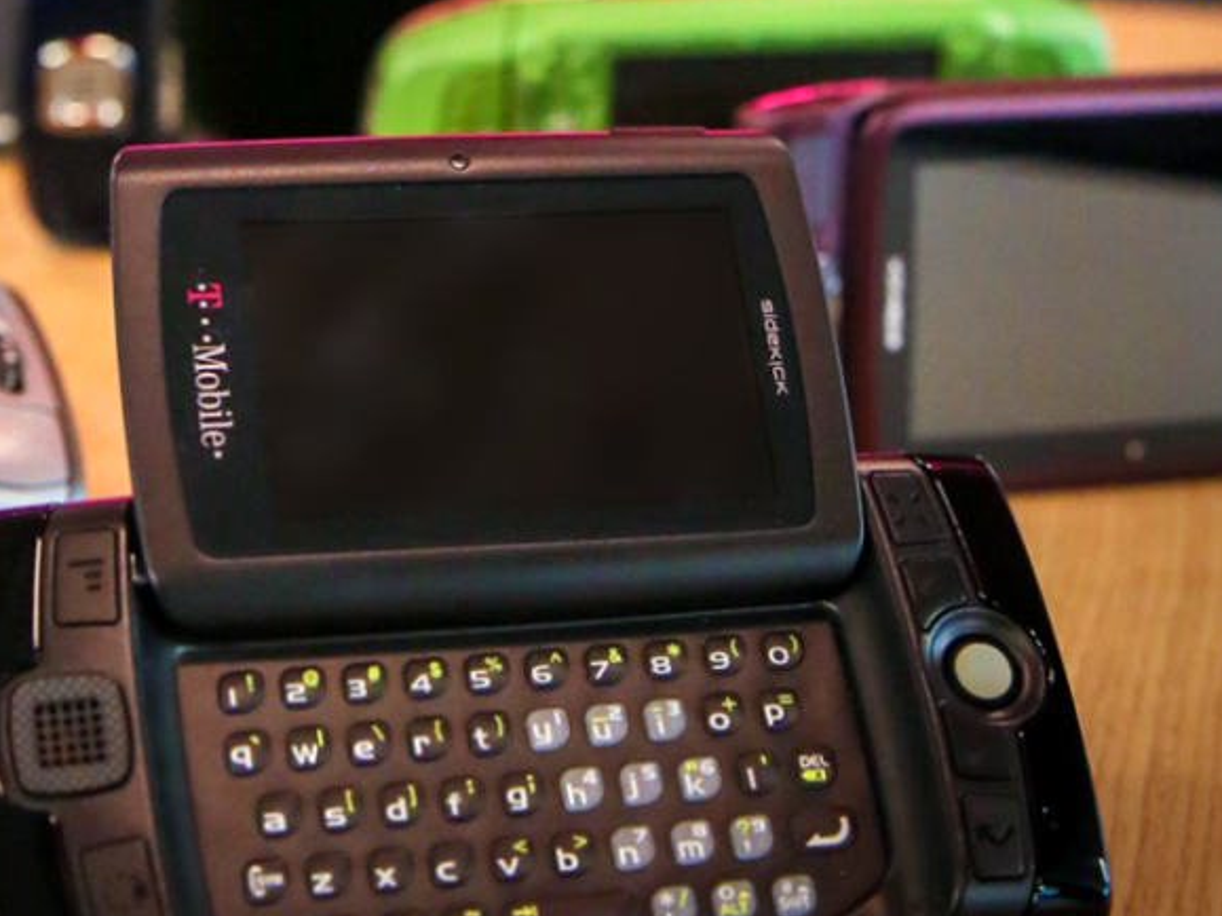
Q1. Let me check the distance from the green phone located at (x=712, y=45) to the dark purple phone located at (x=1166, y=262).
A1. 8.9 cm

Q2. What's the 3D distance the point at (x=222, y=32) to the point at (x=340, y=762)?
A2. 26.1 cm

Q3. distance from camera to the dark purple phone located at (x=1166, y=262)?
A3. 48.6 cm

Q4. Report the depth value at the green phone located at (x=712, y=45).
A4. 52.7 cm

